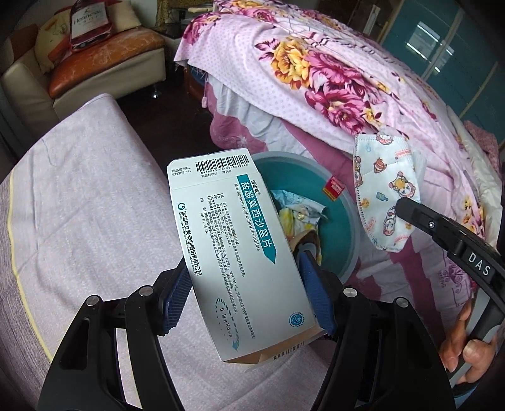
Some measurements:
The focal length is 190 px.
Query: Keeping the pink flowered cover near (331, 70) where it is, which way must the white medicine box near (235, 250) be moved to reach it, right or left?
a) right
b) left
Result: a
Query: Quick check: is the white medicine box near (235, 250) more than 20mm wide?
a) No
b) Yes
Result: b
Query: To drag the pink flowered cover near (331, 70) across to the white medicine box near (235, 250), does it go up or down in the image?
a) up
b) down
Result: b
